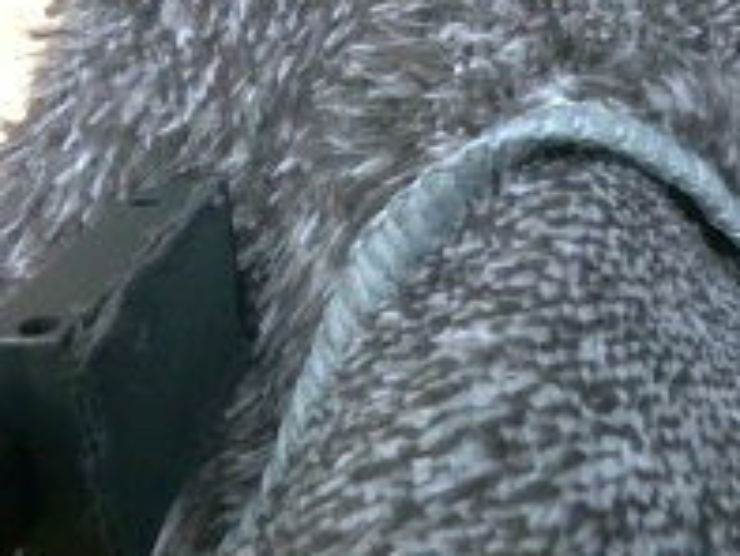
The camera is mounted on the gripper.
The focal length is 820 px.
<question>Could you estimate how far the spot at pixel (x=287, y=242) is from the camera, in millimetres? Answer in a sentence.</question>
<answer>The camera sees the spot at pixel (x=287, y=242) at a depth of 103 millimetres.</answer>
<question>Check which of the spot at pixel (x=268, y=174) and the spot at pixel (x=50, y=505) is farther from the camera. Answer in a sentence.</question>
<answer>Of the spot at pixel (x=268, y=174) and the spot at pixel (x=50, y=505), the one farther from the camera is the spot at pixel (x=268, y=174).</answer>
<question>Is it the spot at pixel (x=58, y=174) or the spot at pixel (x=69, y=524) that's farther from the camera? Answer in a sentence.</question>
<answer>Of the pair the spot at pixel (x=58, y=174) and the spot at pixel (x=69, y=524), the one farther out is the spot at pixel (x=58, y=174).</answer>
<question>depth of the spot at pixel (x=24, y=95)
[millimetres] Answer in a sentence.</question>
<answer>From the viewpoint of this photo, the spot at pixel (x=24, y=95) is 117 millimetres away.</answer>
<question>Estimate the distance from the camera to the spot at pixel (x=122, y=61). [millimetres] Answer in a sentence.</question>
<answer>The distance between the lens and the spot at pixel (x=122, y=61) is 112 millimetres.</answer>
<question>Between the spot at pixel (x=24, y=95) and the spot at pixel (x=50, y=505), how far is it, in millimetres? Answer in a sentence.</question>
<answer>The distance of the spot at pixel (x=50, y=505) from the spot at pixel (x=24, y=95) is about 66 millimetres.</answer>
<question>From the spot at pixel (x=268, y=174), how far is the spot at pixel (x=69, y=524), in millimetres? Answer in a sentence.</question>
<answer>The distance separating the spot at pixel (x=268, y=174) and the spot at pixel (x=69, y=524) is roughly 50 millimetres.</answer>
